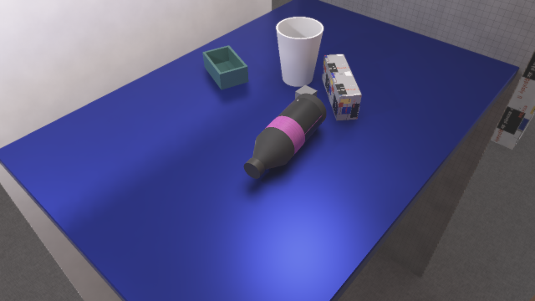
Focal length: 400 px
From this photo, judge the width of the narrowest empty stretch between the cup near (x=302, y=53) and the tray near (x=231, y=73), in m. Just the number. 0.066
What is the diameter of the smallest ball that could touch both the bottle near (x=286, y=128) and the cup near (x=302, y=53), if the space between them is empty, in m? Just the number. 0.093
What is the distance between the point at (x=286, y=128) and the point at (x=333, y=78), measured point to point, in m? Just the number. 0.173
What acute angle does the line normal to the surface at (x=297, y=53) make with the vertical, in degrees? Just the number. 83
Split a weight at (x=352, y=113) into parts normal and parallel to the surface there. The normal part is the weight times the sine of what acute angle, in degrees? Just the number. 0
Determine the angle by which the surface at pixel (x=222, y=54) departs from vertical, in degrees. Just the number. 0
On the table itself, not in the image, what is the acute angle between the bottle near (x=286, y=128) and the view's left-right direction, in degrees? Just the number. 56
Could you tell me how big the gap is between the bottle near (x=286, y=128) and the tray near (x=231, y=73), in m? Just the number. 0.147
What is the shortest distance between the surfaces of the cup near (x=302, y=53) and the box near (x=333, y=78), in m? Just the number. 0.013
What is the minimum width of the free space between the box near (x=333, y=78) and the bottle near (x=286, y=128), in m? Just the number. 0.032
